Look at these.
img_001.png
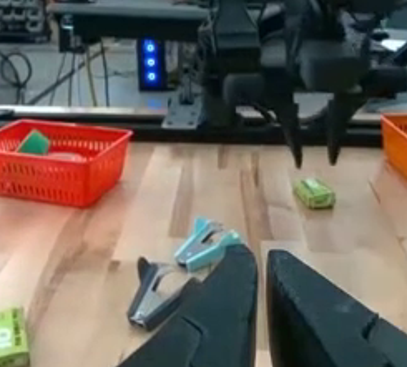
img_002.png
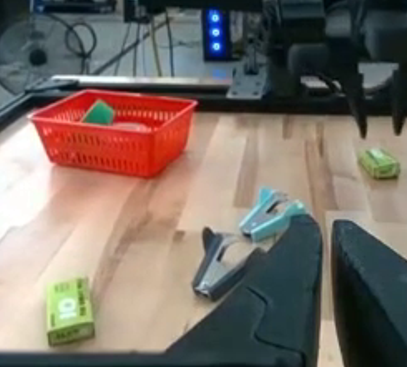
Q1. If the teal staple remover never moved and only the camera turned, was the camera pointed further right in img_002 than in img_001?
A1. no

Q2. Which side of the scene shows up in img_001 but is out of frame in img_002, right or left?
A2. right

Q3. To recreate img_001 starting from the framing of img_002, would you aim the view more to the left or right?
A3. right

